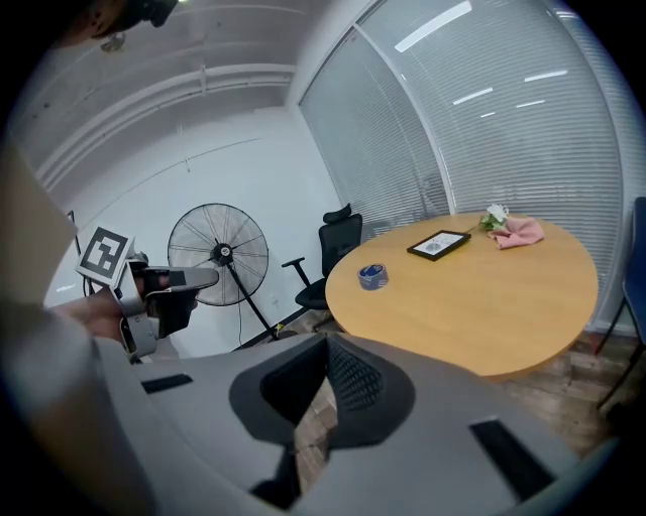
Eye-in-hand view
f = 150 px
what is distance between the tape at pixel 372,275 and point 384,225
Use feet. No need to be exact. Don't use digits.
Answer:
Three feet
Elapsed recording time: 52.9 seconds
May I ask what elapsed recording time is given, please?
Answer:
52.9 seconds
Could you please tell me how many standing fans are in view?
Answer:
There is one standing fan.
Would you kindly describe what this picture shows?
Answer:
A wide-angle view past a gripper shows a round wooden table holding a framed item, a blue roll, a pink cloth and a white flower, with a large fan, chairs and window blinds around the room.
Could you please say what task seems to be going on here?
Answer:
Someone seems to be using hand-held grippers, perhaps to handle the items on the table.
